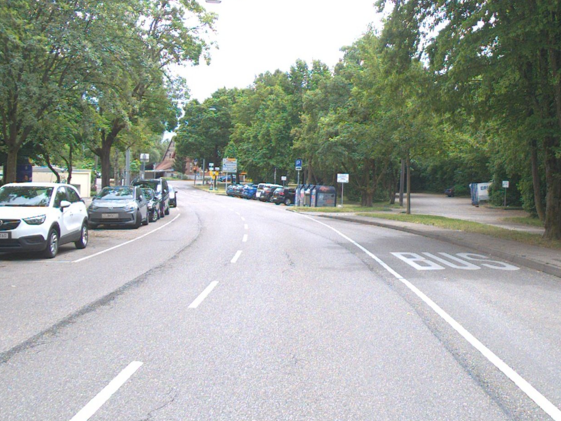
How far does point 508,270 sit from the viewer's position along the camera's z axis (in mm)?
14428

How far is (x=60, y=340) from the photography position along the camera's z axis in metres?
7.76

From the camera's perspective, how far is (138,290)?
11659 millimetres

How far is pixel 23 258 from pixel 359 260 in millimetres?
7284

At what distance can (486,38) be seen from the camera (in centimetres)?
2001

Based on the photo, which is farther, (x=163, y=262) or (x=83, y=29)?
(x=83, y=29)

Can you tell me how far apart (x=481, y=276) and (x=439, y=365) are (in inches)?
279

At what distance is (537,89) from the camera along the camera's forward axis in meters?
22.4

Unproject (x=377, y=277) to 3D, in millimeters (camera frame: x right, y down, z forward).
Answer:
(1759, 1160, 13263)

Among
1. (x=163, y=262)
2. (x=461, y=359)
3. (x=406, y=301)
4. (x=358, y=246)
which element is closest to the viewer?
(x=461, y=359)

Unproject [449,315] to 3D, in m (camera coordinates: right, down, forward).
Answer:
(2.11, 1.25, 9.10)

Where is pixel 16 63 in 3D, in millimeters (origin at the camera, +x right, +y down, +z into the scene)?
(-7623, -4077, 21999)

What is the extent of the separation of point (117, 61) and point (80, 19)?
6.34ft

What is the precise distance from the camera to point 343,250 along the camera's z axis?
19.1m

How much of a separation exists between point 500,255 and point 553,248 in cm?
206

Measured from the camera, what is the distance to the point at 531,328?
8382 mm

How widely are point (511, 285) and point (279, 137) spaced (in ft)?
196

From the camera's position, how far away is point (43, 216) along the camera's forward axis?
16280mm

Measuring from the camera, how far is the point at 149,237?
23.9m

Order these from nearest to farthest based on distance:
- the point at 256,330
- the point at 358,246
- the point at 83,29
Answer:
the point at 256,330 < the point at 358,246 < the point at 83,29

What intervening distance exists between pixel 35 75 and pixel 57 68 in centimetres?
70

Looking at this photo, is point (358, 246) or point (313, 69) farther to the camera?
point (313, 69)

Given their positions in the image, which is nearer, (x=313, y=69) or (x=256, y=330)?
(x=256, y=330)
